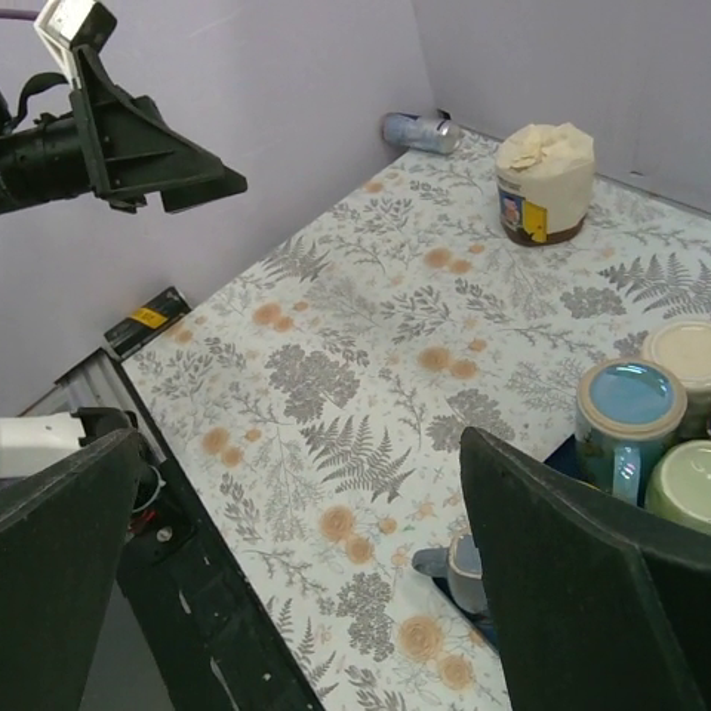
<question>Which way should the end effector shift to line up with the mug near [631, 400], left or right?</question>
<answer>right</answer>
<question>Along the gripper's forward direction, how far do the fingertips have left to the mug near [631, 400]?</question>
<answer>20.8 cm</answer>
